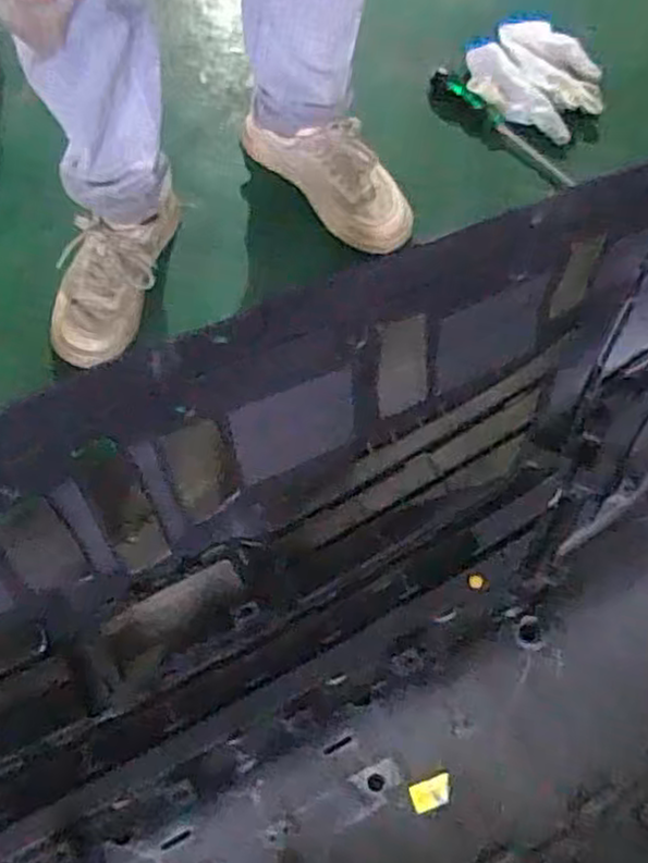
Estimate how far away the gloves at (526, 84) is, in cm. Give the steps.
Edge pixels: (467, 47), (571, 140)
True size ≈ 19.3 cm
Size in pixels = √((571 − 467)² + (140 − 47)²) = 140 px
Focal length ≈ 760 px
Distance from the camera = focal length × true size / size in pixels = 760 × 19.3 / 140 = 104.8 cm
